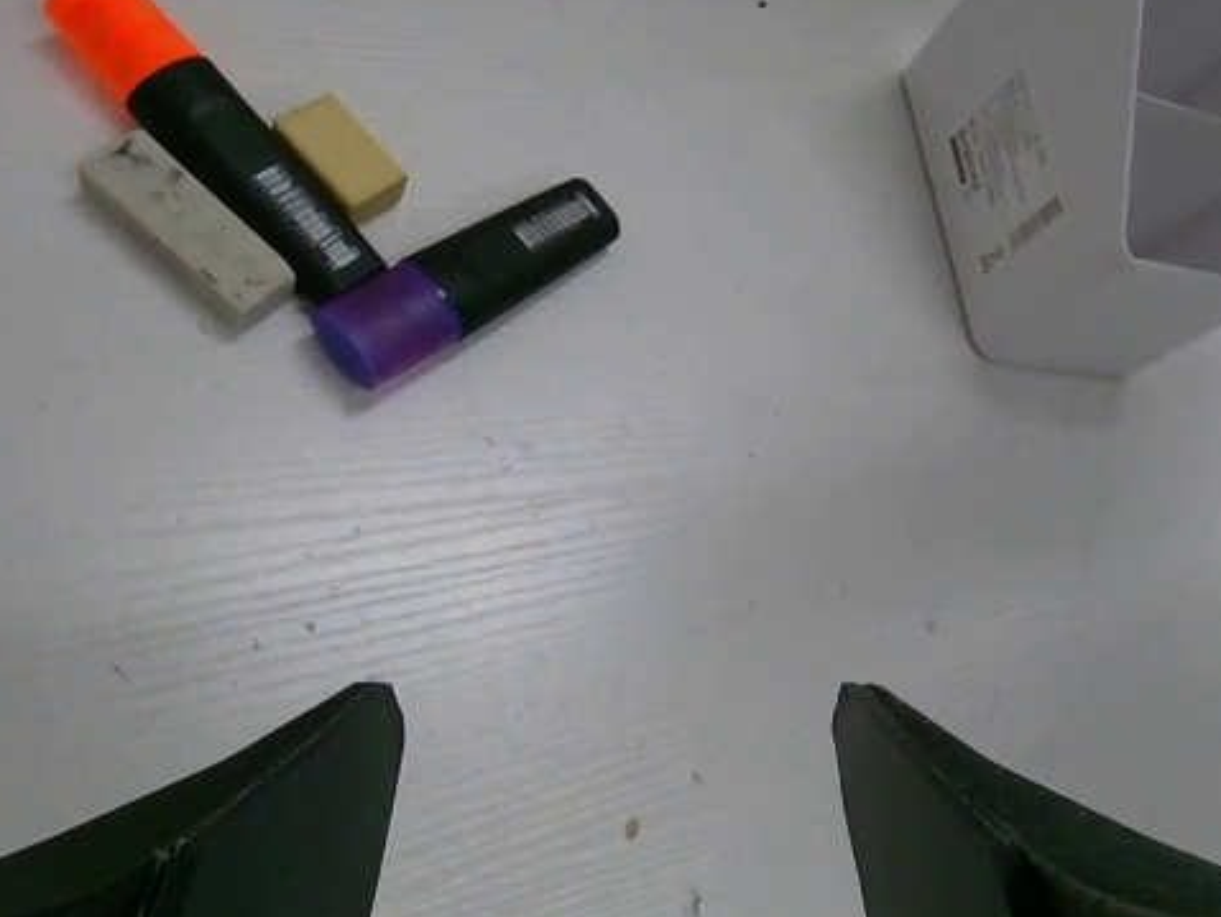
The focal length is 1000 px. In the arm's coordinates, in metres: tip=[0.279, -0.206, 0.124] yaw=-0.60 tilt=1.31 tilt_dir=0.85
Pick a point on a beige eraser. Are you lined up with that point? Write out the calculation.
Beige eraser: pixel (325, 134)
Going straight down, the gripper lands at: (439, 822)
Error right in the picture ≈ -0.053 m
Error up in the picture ≈ 0.183 m
Picture right, in the arm's axes = (cos(yaw), sin(yaw)) = (cos(-0.60), sin(-0.60)) = (0.825, -0.565)
Picture up, in the arm's axes = (-sin(yaw), cos(yaw)) = (0.565, 0.825)
Move = error right * picture right + error up * picture up = -0.053 * (0.825, -0.565) + 0.183 * (0.565, 0.825) = (0.060, 0.181) m
Goal = tip + move = (0.279, -0.206) + (0.060, 0.181) = (0.339, -0.025) m
Length of the move = sqrt(0.060^2 + 0.181^2) = 0.191 m
Lined up (within 0.02 m)? 0.191 >= 0.02, so no
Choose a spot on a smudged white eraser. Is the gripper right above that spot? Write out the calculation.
Smudged white eraser: pixel (144, 190)
Going straight down, the gripper lands at: (439, 822)
Error right in the picture ≈ -0.092 m
Error up in the picture ≈ 0.149 m
Picture right, in the arm's axes = (cos(yaw), sin(yaw)) = (cos(-0.60), sin(-0.60)) = (0.825, -0.565)
Picture up, in the arm's axes = (-sin(yaw), cos(yaw)) = (0.565, 0.825)
Move = error right * picture right + error up * picture up = -0.092 * (0.825, -0.565) + 0.149 * (0.565, 0.825) = (0.008, 0.175) m
Goal = tip + move = (0.279, -0.206) + (0.008, 0.175) = (0.287, -0.031) m
Length of the move = sqrt(0.008^2 + 0.175^2) = 0.175 m
Lined up (within 0.02 m)? 0.175 >= 0.02, so no
